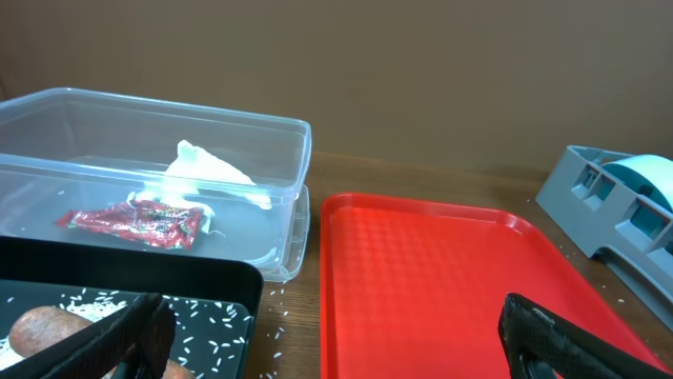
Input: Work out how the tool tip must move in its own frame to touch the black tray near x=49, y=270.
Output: left: 24.2 centimetres / down: 11.3 centimetres / forward: 15.5 centimetres
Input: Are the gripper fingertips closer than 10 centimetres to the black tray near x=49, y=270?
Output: no
